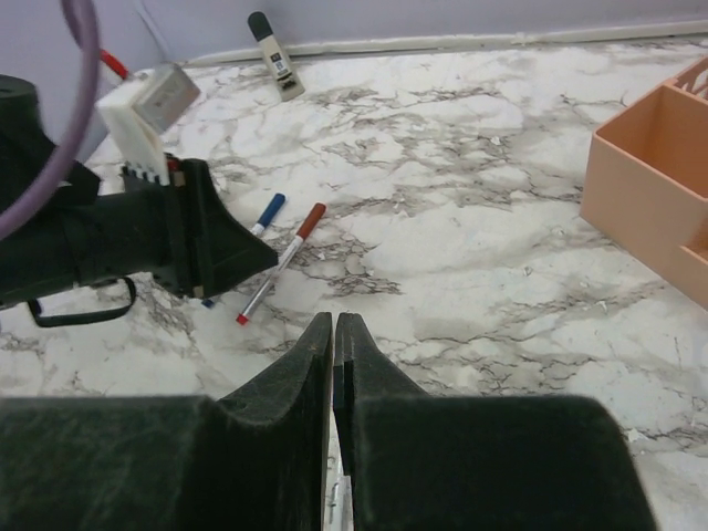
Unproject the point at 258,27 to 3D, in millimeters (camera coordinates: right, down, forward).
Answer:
(-134, -329, 591)

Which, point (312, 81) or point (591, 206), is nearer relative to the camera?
point (591, 206)

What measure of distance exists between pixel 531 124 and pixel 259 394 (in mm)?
425

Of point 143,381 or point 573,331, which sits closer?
point 573,331

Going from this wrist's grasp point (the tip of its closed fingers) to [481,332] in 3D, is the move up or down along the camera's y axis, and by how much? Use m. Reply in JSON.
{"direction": "down", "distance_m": 0.031}

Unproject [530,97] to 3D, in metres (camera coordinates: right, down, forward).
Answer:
(0.179, -0.174, 0.443)

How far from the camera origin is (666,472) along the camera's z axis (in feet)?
0.831

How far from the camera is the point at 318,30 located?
61.6 cm

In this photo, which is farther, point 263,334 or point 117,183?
point 117,183

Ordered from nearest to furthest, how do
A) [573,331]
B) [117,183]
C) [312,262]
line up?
1. [573,331]
2. [312,262]
3. [117,183]

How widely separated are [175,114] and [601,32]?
45.2 centimetres

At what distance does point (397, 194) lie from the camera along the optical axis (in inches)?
16.89

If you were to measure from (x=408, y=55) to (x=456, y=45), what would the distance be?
5.9 cm

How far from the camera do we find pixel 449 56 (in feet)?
1.703

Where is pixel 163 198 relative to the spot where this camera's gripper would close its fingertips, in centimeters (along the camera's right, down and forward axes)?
(-11.9, -6.3, 13.3)

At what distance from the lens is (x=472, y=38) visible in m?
0.528

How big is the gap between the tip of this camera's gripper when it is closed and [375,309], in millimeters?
222

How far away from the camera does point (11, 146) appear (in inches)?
8.29

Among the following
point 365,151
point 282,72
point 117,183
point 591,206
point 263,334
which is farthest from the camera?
point 117,183

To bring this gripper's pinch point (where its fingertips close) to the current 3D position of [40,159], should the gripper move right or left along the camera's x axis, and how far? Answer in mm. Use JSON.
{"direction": "left", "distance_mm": 157}

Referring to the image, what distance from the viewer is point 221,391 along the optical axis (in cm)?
37.4

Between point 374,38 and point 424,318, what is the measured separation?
0.429m

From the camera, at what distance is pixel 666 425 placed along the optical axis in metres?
0.265

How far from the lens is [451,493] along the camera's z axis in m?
0.030

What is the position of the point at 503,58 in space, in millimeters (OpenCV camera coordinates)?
(168, -237, 490)

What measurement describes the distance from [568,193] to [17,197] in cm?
38.7

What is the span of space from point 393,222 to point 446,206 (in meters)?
0.051
